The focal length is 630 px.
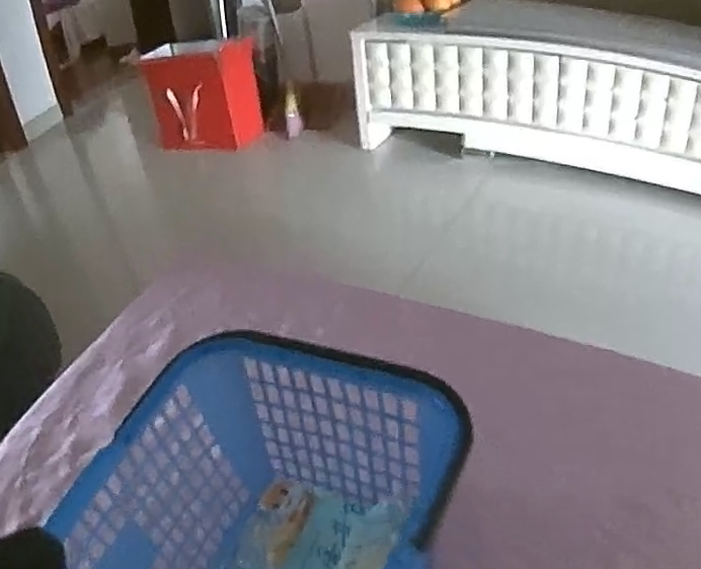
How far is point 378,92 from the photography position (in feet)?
5.675

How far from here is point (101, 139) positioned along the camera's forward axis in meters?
2.472

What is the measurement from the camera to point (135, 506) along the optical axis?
0.317m

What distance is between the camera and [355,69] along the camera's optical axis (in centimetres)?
172.1

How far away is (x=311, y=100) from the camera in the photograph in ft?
6.923

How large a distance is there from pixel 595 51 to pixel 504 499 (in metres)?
1.296

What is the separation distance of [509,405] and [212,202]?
146.3 cm

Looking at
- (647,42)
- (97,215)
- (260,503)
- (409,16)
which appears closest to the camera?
(260,503)

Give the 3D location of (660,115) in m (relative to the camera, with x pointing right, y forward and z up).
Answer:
(0.731, 1.355, 0.451)

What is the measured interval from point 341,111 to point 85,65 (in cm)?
274.9

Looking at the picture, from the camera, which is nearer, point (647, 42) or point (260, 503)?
point (260, 503)

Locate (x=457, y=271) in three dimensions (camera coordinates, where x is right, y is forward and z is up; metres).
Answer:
(0.229, 1.331, 0.029)

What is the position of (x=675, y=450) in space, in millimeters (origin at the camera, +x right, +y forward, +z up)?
(229, 383, -112)

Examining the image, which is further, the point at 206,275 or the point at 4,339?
the point at 4,339

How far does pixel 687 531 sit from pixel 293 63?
2092mm

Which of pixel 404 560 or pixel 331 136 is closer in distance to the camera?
pixel 404 560

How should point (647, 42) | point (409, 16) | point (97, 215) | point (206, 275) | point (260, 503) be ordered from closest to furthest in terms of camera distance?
point (260, 503) < point (206, 275) < point (647, 42) < point (409, 16) < point (97, 215)

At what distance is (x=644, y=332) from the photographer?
1.105m

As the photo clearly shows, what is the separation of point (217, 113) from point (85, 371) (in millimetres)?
1534

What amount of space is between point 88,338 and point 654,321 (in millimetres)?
1257

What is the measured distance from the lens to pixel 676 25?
141.8 cm

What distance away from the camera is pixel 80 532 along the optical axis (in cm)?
28.4

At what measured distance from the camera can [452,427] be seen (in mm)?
278
